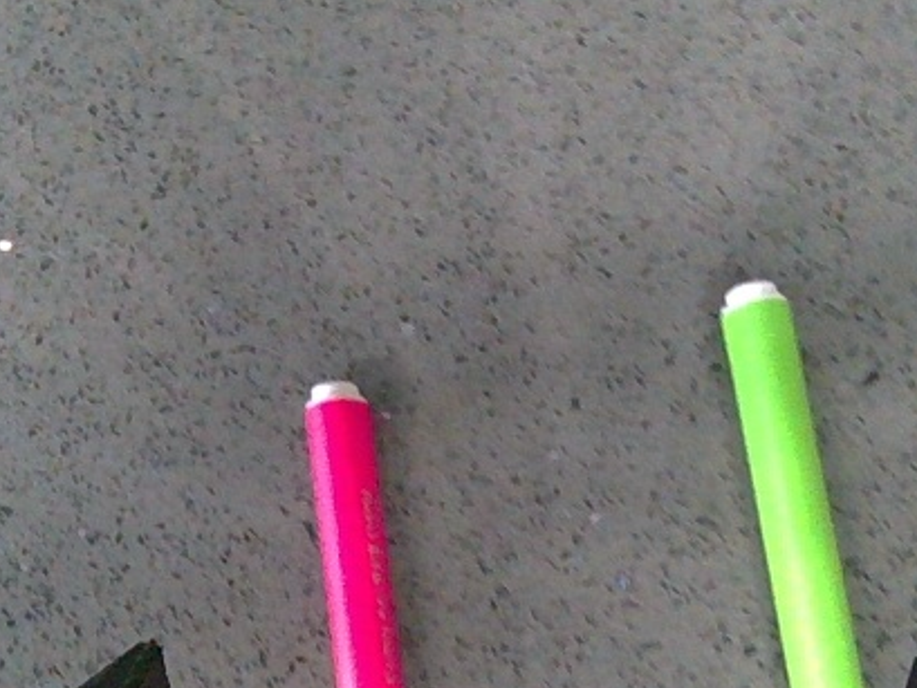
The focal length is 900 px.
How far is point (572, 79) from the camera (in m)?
0.23
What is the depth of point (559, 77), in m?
0.23
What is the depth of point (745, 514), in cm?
20.6
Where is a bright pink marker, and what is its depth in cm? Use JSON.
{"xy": [339, 415], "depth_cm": 21.6}
